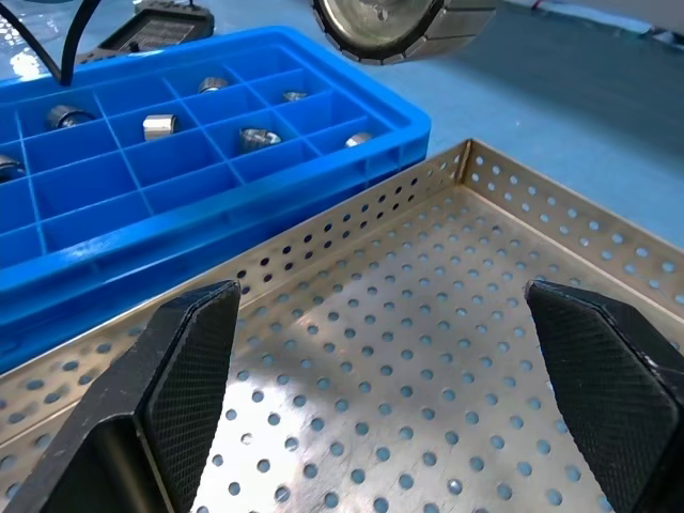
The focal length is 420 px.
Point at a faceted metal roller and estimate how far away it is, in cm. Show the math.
Location: (157, 125)
Edge pixels: (143, 130), (177, 120)
Size in the image = √((177 - 143)² + (130 - 120)²) = 35 px
Real size ≈ 2.5 cm
Depth = focal length · real size / size in the image = 420 · 2.5 / 35 = 30.0 cm
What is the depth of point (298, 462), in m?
0.184
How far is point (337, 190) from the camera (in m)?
0.246
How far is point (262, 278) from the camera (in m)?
0.232
